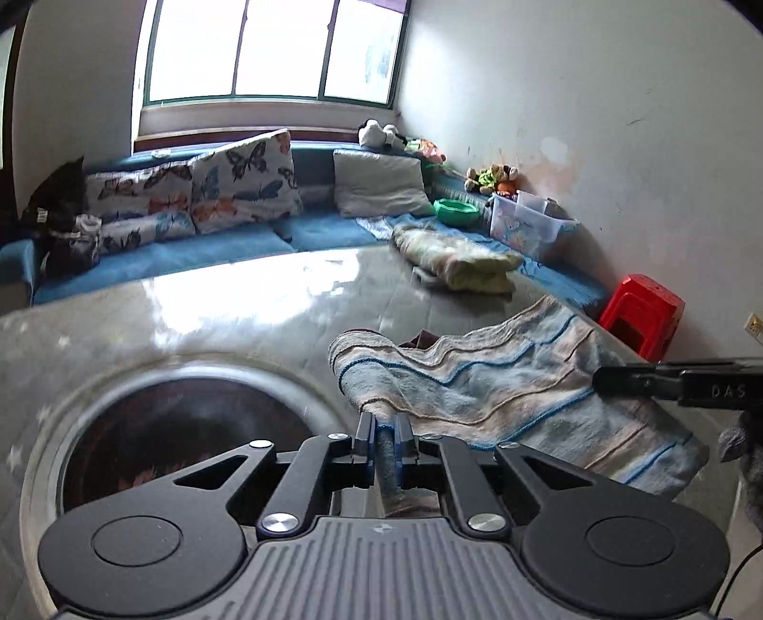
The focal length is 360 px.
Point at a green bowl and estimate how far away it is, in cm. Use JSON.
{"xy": [456, 211], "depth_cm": 180.5}
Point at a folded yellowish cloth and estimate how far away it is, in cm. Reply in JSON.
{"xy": [458, 263], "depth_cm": 49.6}
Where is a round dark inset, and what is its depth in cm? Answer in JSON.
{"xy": [186, 444], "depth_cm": 23.8}
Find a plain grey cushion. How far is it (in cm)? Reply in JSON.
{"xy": [377, 184], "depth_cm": 191.5}
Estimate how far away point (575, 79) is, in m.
1.32
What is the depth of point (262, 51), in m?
1.85
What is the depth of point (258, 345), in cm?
34.8
